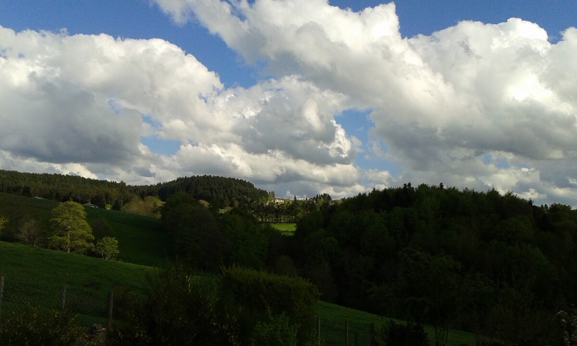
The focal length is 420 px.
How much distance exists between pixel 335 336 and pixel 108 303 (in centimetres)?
1589

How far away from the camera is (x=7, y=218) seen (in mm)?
69812

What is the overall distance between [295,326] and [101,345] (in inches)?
162

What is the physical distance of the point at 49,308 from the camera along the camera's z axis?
26.0 ft

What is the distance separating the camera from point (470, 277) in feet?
58.5

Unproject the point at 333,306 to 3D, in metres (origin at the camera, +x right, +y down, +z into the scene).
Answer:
(4.58, 13.45, 42.78)

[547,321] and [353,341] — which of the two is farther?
[353,341]

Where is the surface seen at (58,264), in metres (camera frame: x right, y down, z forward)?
(-18.88, 7.48, 34.84)

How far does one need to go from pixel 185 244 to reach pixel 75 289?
200 feet

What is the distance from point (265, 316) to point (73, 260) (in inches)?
1260

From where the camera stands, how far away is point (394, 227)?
77.4m

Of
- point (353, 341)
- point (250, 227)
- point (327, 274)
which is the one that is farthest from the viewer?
point (250, 227)

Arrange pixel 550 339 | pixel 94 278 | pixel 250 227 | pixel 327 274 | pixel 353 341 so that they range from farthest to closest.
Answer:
pixel 250 227 → pixel 327 274 → pixel 94 278 → pixel 353 341 → pixel 550 339

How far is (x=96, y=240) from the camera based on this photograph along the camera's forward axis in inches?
2859

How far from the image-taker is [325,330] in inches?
894

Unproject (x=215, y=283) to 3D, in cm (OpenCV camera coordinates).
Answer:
(-183, 275, 1059)

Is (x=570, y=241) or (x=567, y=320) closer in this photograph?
(x=567, y=320)

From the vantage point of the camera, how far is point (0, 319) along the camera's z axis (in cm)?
894

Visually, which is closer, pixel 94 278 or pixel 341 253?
pixel 94 278

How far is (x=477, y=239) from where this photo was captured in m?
71.5

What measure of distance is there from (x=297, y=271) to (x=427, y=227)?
24.8 meters

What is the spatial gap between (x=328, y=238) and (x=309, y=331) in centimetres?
6578

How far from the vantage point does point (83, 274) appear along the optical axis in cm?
3259
